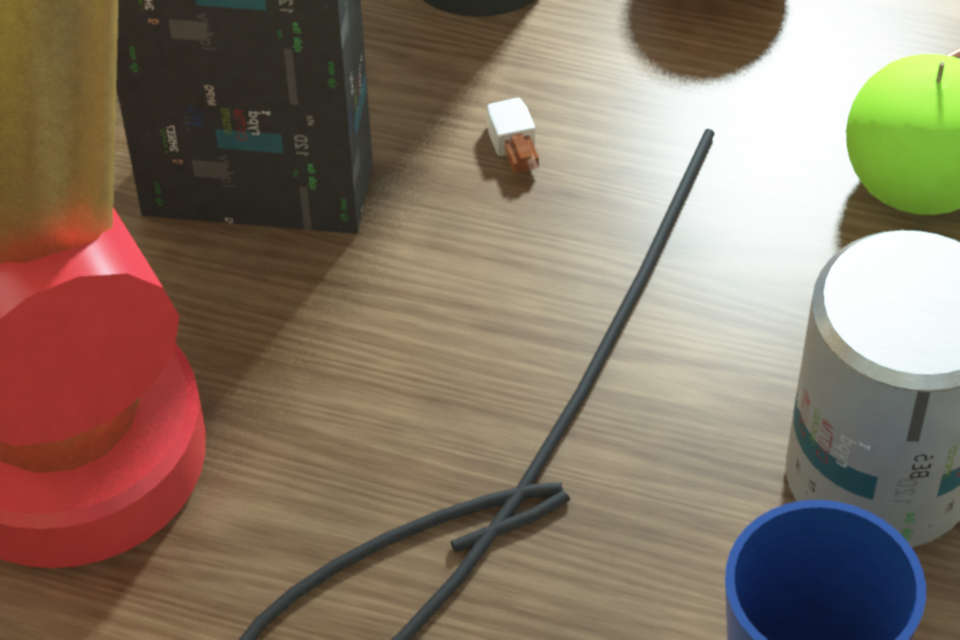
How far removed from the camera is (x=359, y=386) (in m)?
0.915

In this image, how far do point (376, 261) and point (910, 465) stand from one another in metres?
0.260

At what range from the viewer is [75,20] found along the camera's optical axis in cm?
69.2

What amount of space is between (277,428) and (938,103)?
30.4cm

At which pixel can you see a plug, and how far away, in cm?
[513,134], 98.6 cm

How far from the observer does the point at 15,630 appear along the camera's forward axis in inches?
33.22

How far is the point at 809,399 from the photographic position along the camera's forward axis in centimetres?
82.4

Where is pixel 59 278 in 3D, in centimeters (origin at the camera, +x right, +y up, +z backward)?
(-14.2, 1.4, -75.2)

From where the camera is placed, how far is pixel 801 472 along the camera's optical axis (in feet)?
2.806

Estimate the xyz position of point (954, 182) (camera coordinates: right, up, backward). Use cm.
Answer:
(19.8, 5.7, -93.0)

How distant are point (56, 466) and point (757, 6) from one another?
0.413 metres

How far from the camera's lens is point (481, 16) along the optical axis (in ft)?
3.450

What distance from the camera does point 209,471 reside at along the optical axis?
889 mm

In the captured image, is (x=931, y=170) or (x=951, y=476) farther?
(x=931, y=170)

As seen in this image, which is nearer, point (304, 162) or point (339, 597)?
point (339, 597)

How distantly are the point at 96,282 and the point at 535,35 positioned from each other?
1.135 feet

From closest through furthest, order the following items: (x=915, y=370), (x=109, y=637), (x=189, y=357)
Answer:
(x=915, y=370)
(x=109, y=637)
(x=189, y=357)

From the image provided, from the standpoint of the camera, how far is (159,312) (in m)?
0.787
